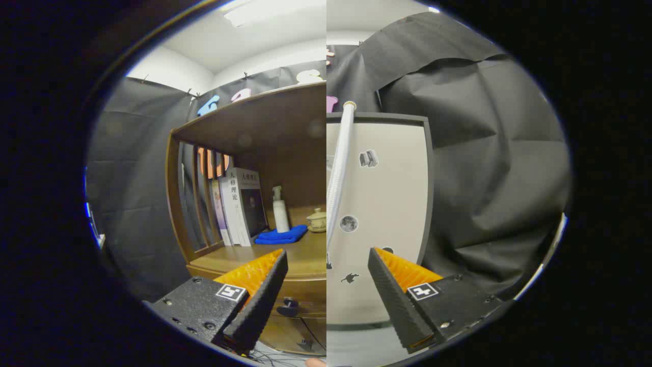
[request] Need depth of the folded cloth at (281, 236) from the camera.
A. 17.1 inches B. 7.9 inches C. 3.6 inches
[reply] A.
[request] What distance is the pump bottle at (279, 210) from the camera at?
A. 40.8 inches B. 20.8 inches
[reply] B.
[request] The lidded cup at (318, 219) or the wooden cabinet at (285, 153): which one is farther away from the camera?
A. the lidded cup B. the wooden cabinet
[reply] B.
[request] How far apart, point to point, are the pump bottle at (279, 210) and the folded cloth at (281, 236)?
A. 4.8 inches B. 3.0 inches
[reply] A.
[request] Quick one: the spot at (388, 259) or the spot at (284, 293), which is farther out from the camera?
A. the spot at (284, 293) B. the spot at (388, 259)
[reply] A.
